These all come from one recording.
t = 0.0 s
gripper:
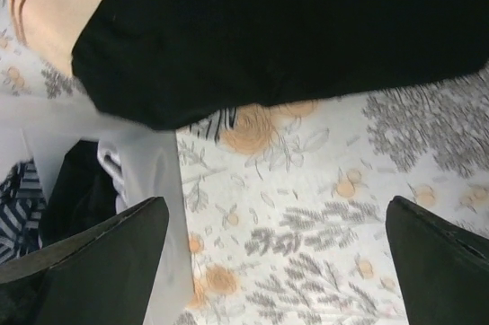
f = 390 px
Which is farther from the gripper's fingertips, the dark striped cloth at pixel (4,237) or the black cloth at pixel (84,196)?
The dark striped cloth.

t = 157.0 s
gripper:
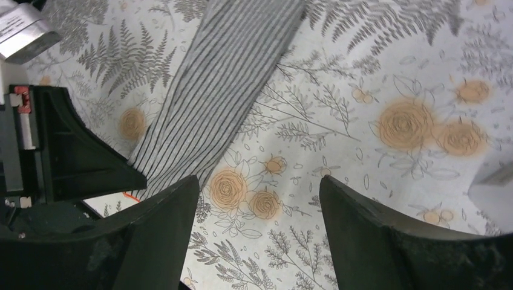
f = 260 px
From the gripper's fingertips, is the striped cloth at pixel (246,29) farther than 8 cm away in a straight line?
Yep.

